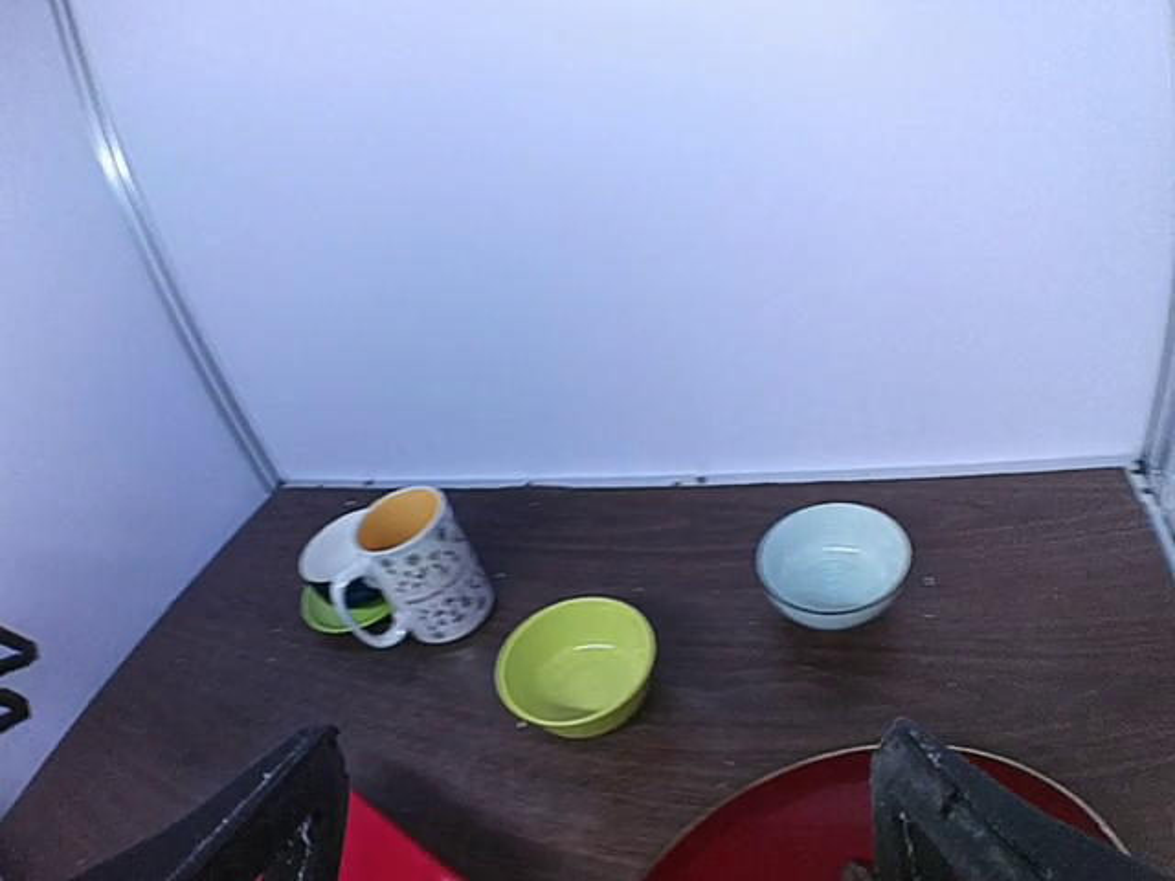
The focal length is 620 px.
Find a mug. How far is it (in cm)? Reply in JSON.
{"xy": [417, 558], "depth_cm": 47.5}
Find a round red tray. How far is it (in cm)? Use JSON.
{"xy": [801, 821], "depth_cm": 31.3}
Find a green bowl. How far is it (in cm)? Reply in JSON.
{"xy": [573, 670], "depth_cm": 45.4}
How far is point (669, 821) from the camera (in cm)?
34.1
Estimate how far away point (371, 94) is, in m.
0.521
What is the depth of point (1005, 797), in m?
0.060
